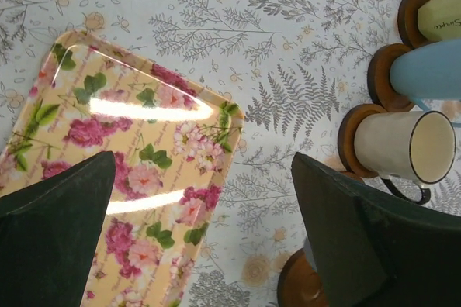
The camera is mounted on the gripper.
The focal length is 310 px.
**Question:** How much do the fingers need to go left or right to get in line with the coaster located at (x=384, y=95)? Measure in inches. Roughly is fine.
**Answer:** 10 in to the right, more or less.

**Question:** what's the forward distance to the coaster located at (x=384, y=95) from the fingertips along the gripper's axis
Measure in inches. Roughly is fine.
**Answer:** 9 in along the approach axis.

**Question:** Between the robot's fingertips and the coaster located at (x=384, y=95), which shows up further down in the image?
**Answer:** In the image, the robot's fingertips appear further down.

